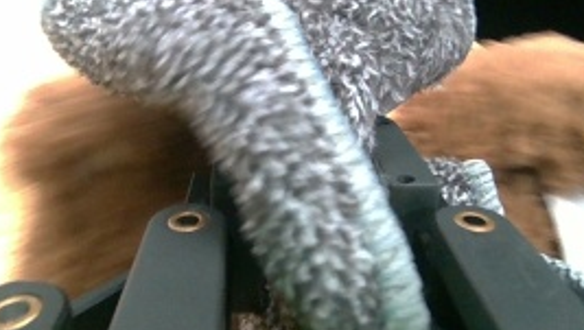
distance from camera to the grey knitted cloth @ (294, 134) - 7.3 cm
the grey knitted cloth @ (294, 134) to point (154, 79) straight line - 2.7 cm
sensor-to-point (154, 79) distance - 8.0 cm
